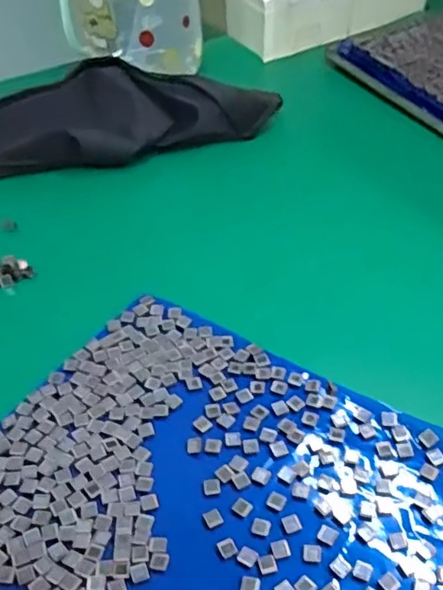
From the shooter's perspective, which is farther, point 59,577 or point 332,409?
point 332,409

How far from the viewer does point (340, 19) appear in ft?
1.674

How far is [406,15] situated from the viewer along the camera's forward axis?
53.8cm

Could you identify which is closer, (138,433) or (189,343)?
(138,433)

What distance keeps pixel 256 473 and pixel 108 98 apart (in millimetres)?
277

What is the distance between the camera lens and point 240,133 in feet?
1.312

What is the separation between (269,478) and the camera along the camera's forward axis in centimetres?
20.9

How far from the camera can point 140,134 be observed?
0.388 metres

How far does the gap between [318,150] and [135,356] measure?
8.66 inches

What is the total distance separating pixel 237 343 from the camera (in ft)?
0.867

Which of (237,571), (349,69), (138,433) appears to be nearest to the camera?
(237,571)

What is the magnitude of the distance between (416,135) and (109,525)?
31.6 centimetres

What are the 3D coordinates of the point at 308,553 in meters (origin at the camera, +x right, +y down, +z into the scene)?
(0.031, 0.094, 0.183)

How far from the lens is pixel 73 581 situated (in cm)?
18.2

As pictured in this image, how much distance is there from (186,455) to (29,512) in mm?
64

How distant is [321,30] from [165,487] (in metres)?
0.417

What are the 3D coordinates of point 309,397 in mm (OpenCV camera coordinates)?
(39, 46, 239)

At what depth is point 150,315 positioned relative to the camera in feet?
0.925

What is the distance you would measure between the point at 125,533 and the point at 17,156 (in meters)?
0.260

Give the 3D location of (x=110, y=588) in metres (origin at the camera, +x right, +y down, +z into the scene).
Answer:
(-0.040, 0.103, 0.179)

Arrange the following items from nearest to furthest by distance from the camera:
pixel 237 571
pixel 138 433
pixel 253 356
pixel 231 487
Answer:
pixel 237 571 < pixel 231 487 < pixel 138 433 < pixel 253 356

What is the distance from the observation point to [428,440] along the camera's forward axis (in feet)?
0.709

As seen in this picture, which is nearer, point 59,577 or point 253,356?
point 59,577
